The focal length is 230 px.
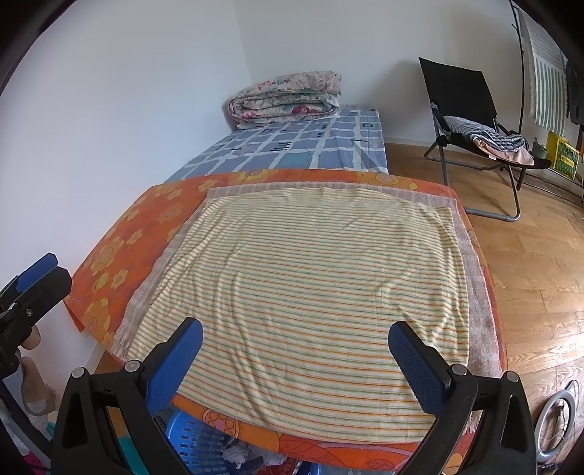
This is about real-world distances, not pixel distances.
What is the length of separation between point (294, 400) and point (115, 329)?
1.260ft

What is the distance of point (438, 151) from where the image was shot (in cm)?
130.2

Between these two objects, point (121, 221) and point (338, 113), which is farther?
point (338, 113)

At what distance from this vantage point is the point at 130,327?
1.081ft

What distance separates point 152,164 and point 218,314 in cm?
93.3

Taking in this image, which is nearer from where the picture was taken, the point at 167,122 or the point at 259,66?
the point at 167,122

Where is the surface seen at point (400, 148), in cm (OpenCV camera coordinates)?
(82.4, -80.9, 145.3)

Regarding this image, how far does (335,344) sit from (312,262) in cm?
14.5

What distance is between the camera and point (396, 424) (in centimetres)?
18.4

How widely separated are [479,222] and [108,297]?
4.705ft

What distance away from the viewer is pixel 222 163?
89.5 cm

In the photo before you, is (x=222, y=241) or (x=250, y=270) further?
(x=222, y=241)

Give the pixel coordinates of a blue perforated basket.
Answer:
(200, 449)

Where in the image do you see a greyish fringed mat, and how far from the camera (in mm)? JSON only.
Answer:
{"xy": [478, 292], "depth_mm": 275}

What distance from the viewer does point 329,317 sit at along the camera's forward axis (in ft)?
0.974

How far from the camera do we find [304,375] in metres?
0.248

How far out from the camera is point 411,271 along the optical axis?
1.063 ft

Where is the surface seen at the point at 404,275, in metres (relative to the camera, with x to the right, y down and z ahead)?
(0.173, 0.034, 0.322)

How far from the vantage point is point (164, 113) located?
2.741 ft
